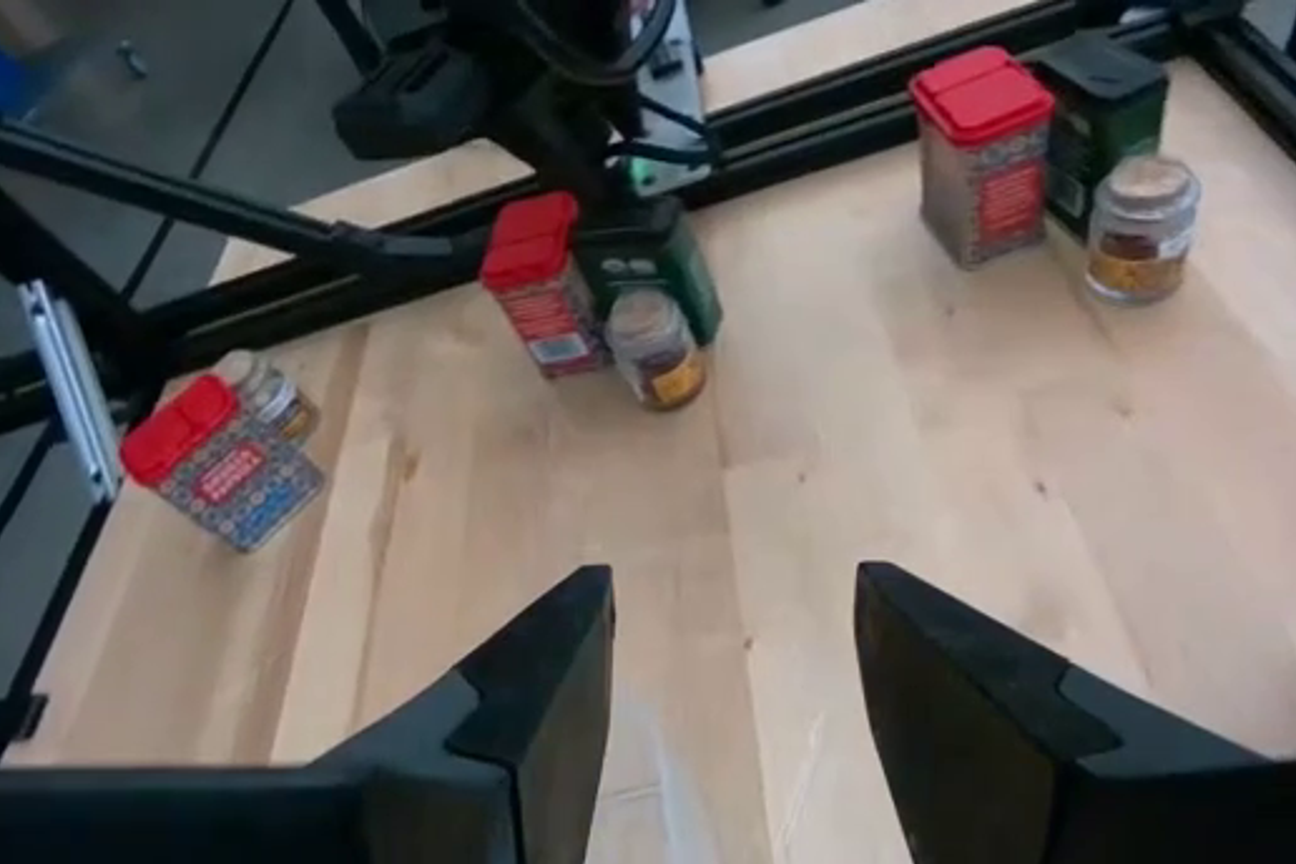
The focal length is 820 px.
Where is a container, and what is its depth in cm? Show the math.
Pixel: (204, 453)
Endpoints: (156, 410), (285, 522)
Size in the image = sqrt((285 - 156)^2 + (522 - 410)^2) = 171 px
True size: about 9.1 cm
Depth = focal length * true size / size in the image = 820 * 9.1 / 171 = 43.6 cm
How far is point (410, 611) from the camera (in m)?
0.409
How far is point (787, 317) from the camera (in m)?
0.444
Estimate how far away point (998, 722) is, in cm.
6.8
